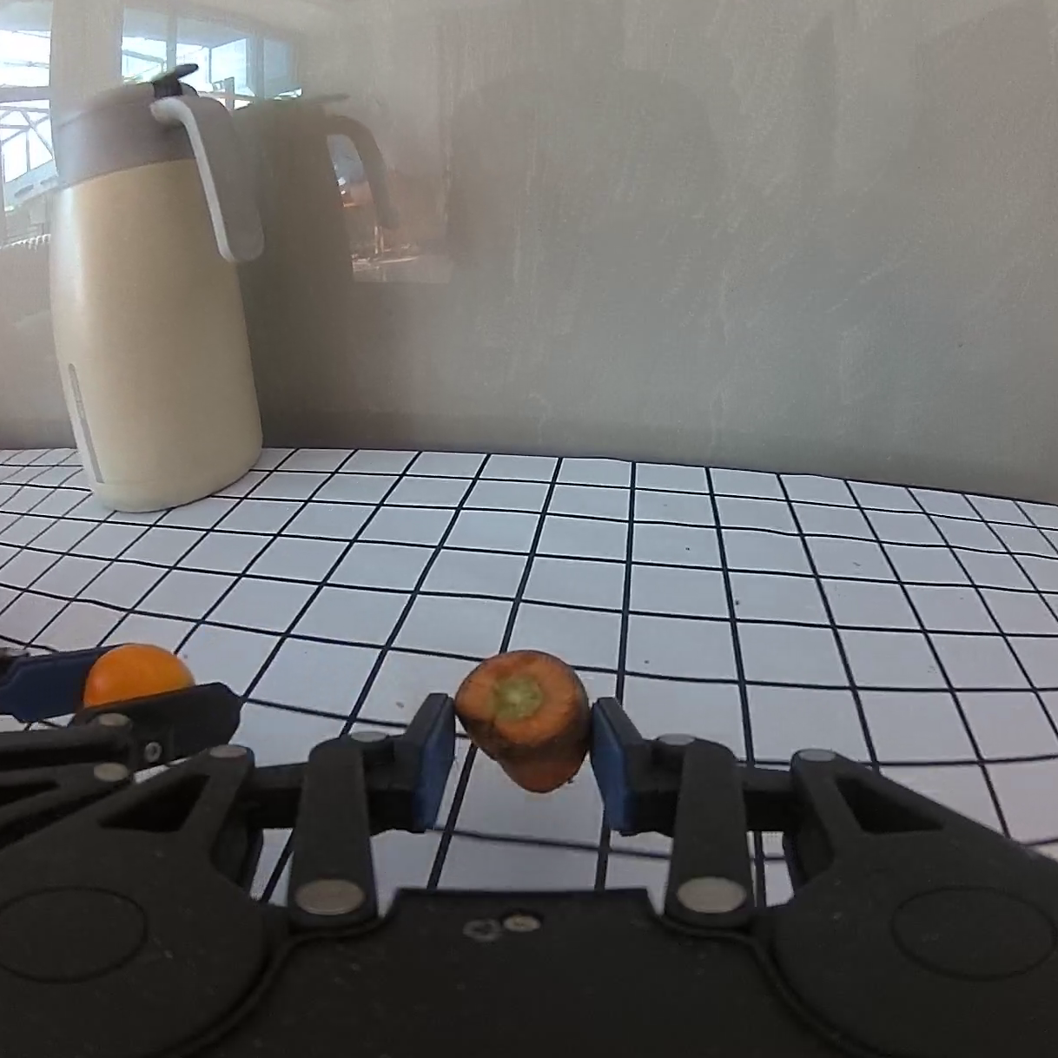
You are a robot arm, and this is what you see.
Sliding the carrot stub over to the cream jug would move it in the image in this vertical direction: up.
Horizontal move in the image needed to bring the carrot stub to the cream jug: left.
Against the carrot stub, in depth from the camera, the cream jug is farther.
